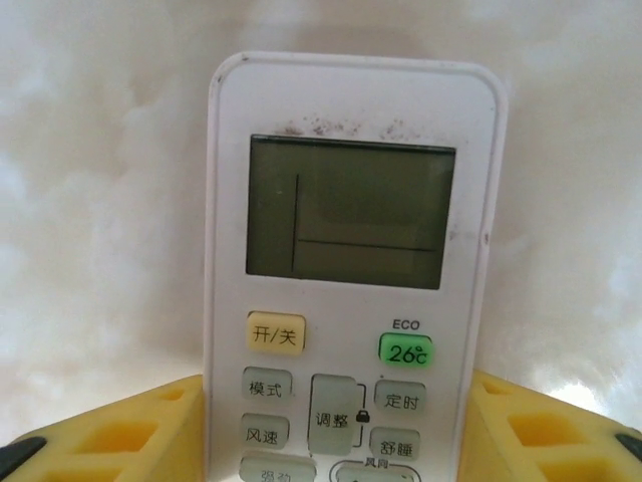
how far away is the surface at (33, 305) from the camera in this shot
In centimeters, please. 10.6 centimeters.
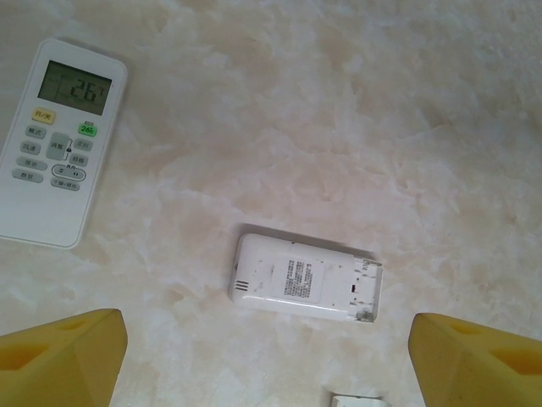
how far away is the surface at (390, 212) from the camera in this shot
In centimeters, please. 30.8 centimeters.
